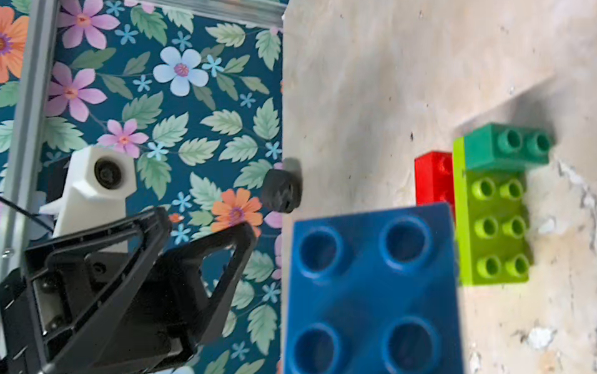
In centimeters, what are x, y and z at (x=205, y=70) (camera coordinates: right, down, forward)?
(-16.7, -20.9, 84.5)

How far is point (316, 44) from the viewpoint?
55.8 cm

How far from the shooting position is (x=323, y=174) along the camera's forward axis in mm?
493

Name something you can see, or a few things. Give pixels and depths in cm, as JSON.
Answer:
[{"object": "blue brick", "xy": [369, 370], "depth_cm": 6.5}]

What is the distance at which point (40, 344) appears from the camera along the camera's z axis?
0.22 meters

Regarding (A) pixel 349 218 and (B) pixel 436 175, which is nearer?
(A) pixel 349 218

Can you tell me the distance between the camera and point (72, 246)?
0.24 m

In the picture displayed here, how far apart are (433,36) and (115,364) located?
0.26 meters

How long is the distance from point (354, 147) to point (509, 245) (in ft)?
0.77

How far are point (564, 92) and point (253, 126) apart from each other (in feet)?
2.36

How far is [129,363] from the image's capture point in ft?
0.83

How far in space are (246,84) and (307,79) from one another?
287 mm

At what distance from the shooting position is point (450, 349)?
0.06 metres

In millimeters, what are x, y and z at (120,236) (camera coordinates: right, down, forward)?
(-89, 24, 239)

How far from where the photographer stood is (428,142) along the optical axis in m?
0.27

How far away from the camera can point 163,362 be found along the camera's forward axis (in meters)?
0.28

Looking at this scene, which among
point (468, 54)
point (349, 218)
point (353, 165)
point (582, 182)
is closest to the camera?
point (349, 218)

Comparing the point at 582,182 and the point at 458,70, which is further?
the point at 458,70
